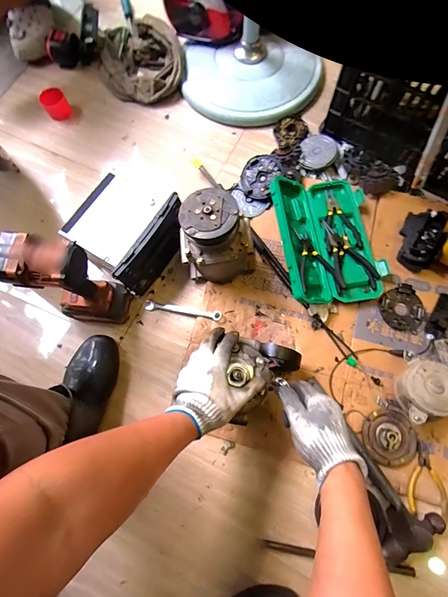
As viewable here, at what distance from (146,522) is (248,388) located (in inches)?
13.97

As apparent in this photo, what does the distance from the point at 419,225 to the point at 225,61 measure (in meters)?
0.680

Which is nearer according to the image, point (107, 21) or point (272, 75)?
point (272, 75)

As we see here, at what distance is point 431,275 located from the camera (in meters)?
0.689

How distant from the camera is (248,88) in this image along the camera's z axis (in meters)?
0.875

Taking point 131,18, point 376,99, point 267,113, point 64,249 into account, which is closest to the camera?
point 64,249

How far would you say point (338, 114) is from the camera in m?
0.756

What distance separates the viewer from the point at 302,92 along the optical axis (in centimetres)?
87.3

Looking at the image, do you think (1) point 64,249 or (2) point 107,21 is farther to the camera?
(2) point 107,21

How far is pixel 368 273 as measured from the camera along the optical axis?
694 mm

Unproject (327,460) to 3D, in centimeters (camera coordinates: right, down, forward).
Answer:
(12.3, 19.3, 38.2)

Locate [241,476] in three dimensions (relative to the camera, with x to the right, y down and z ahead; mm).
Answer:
(34, 345, 619)

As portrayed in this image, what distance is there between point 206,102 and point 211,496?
0.958 meters

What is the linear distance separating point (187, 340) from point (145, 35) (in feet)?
2.975

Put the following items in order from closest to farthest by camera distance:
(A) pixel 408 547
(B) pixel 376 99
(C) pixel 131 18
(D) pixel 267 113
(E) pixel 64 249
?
(E) pixel 64 249 < (A) pixel 408 547 < (B) pixel 376 99 < (D) pixel 267 113 < (C) pixel 131 18

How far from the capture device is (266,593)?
543mm

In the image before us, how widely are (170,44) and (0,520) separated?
1091mm

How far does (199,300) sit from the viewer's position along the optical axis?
0.707 meters

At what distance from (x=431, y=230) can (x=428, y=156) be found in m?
0.153

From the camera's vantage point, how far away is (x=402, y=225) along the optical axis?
0.729 m

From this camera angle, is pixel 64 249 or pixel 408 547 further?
pixel 408 547

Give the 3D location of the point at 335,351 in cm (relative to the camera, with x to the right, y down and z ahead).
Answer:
(23.2, 11.0, 66.4)

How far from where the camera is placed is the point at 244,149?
84.4cm
